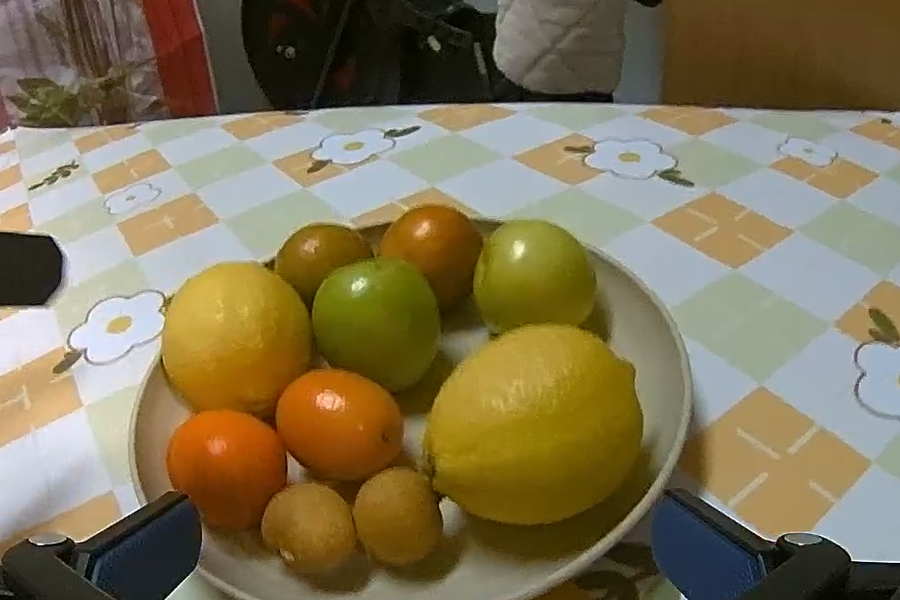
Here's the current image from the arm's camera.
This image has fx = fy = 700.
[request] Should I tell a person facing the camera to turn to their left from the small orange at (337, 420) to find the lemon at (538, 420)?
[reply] Yes.
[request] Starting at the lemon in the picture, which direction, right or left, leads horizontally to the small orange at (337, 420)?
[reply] Left.
